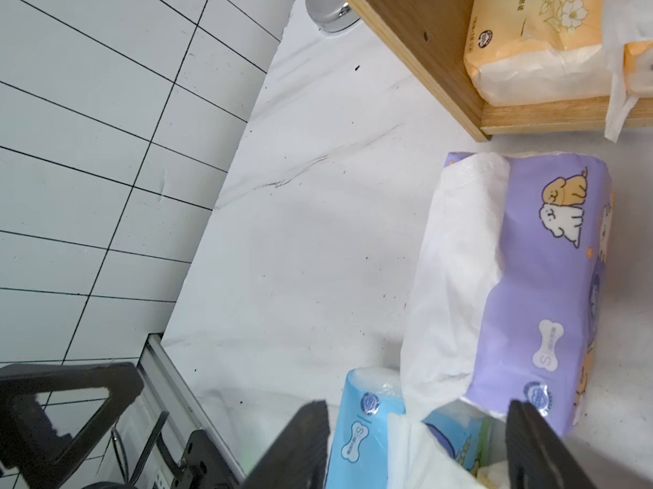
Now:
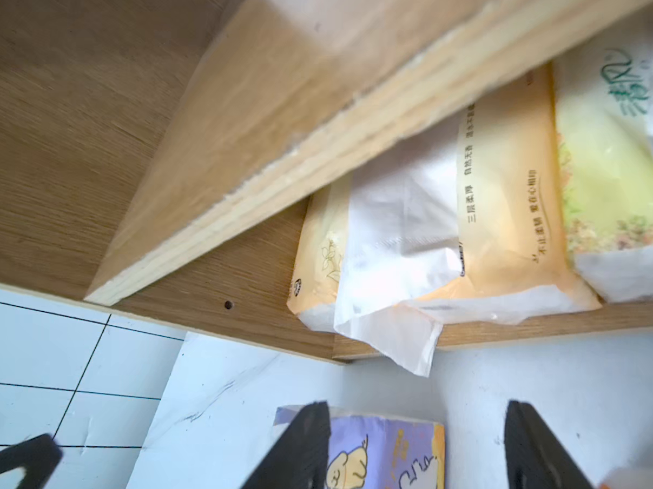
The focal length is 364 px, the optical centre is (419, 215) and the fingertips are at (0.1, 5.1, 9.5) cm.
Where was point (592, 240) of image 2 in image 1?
out of view
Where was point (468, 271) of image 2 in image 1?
out of view
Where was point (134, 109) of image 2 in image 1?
out of view
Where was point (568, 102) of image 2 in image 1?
out of view
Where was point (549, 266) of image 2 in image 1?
out of view
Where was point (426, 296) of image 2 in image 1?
out of view
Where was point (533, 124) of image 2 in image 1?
out of view
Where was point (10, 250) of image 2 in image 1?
out of view
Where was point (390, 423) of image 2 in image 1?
[603, 163]
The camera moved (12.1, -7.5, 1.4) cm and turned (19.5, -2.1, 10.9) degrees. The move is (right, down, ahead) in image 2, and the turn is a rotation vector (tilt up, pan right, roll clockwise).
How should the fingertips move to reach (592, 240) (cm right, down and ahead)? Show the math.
In image 1: out of view, so can't triangulate
Depth by eye ≈ 12.7 cm
Right of the camera = (x - centre x) * depth / focal length = (592 - 419) * 12.7 / 364 = 6.0 cm
Down from the camera = (y - centre y) * depth / focal length = (240 - 215) * 12.7 / 364 = 0.9 cm
Offset = (right, down, depth) - fingertips = (6.0, 0.9, 12.7) - (0.1, 5.1, 9.5) = (5.9, -4.2, 3.2) cm
Would the fingertips close on that exact spot? no
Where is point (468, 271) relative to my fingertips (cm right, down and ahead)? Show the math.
In image 1: out of view, so can't triangulate
Depth by eye ≈ 15.6 cm
Right of the camera = (x - centre x) * depth / focal length = (468 - 419) * 15.6 / 364 = 2.1 cm
Down from the camera = (y - centre y) * depth / focal length = (271 - 215) * 15.6 / 364 = 2.4 cm
Offset = (right, down, depth) - fingertips = (2.1, 2.4, 15.6) - (0.1, 5.1, 9.5) = (2.0, -2.7, 6.1) cm
Would the fingertips close on that exact spot? no
